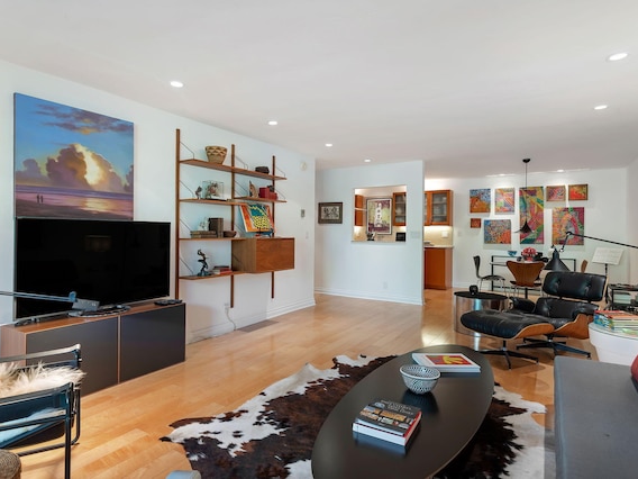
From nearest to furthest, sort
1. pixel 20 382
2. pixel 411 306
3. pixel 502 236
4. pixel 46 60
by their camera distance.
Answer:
1. pixel 20 382
2. pixel 46 60
3. pixel 411 306
4. pixel 502 236

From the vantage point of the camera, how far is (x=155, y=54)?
2557 mm

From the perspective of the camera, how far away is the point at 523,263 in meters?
6.10

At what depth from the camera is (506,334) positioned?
3442 mm

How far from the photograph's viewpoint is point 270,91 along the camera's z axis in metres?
3.23

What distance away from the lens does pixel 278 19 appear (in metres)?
2.13

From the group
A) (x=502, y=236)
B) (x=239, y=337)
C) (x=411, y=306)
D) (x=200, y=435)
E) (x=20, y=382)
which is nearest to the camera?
(x=20, y=382)

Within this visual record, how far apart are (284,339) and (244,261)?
1033mm

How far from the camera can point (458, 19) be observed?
215cm

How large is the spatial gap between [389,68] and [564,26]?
105cm

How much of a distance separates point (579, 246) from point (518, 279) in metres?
2.49

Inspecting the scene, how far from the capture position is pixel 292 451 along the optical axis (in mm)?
2049

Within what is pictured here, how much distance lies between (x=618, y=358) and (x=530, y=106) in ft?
7.37

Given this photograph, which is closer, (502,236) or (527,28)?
(527,28)

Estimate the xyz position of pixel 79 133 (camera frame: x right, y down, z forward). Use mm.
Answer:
(-1977, -874, 3065)

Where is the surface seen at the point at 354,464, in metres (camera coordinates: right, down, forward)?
(0.12, 0.80, 1.36)

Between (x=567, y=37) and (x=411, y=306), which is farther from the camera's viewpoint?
(x=411, y=306)

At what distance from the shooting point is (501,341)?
4391 millimetres

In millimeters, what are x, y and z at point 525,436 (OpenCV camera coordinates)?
(1204, 1155, 2276)

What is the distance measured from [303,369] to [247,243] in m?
1.79

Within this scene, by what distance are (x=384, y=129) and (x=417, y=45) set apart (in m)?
2.01

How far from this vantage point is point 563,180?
25.6ft

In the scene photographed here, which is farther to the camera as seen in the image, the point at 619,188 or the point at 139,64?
the point at 619,188
